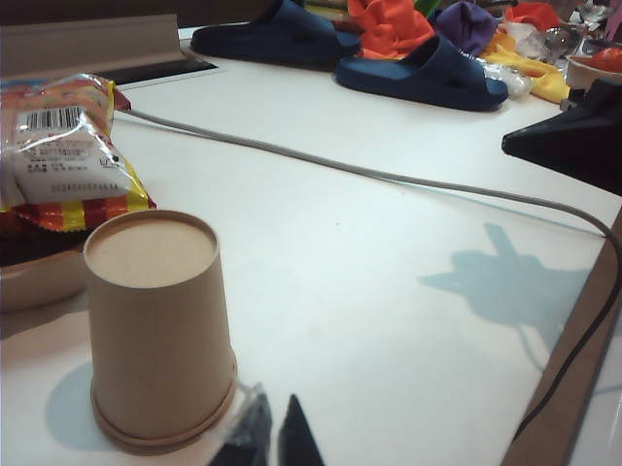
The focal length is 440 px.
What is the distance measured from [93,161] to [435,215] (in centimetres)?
29.8

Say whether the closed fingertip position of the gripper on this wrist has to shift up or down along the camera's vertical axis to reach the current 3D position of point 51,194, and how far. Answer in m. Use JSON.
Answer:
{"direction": "up", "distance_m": 0.059}

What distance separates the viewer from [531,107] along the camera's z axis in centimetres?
74.1

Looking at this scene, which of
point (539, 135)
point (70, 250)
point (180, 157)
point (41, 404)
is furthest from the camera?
point (180, 157)

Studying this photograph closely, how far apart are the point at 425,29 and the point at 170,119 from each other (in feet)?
1.777

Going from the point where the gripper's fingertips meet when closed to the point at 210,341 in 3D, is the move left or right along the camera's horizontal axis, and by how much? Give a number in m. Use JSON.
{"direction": "left", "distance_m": 0.041}

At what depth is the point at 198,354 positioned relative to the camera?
0.650ft

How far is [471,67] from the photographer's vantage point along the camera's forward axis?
0.676 m

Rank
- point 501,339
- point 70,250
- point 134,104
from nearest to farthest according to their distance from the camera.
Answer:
point 70,250, point 501,339, point 134,104

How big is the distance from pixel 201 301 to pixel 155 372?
0.124 feet

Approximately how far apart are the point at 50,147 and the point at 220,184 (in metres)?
0.184

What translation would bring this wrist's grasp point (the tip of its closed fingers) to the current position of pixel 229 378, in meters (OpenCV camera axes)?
(-0.039, 0.040, 0.143)

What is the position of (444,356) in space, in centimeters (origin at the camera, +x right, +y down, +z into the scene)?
(8.1, 7.9, 28.6)

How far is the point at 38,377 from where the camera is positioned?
237 mm

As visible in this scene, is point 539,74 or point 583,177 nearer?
point 583,177

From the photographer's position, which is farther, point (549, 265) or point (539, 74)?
point (539, 74)

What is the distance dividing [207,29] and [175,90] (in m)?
0.204

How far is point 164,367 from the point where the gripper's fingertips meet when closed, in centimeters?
11.2

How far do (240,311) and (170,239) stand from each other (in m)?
0.111

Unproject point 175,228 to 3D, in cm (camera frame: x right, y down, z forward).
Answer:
(-6.6, -0.3, 20.2)

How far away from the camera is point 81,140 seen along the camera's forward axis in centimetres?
24.9

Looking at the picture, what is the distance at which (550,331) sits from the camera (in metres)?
0.317

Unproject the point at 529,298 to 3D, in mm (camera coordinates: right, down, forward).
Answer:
(162, 50, 343)

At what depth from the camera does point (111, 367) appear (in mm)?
191

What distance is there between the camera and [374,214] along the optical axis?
411 mm

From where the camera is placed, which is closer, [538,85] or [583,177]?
[583,177]

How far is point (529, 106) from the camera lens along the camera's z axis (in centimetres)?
74.4
